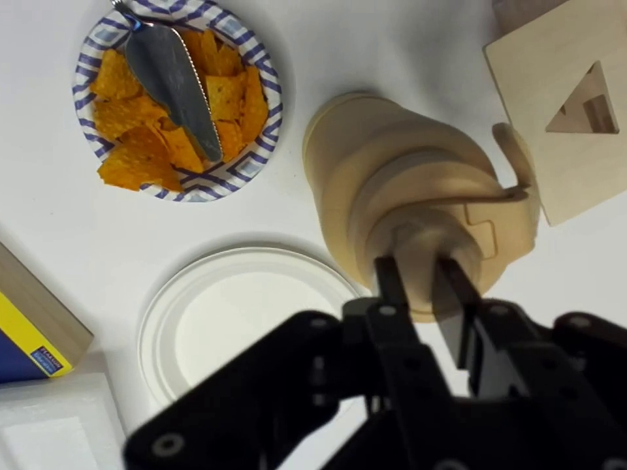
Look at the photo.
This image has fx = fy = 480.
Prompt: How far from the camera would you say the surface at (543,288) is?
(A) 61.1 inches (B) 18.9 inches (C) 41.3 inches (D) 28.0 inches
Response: B

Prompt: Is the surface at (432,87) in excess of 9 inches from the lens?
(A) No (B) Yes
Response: B

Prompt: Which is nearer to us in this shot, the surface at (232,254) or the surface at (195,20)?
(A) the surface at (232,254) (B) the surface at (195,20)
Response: B

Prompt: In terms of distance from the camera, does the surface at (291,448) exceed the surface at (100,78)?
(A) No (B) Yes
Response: A

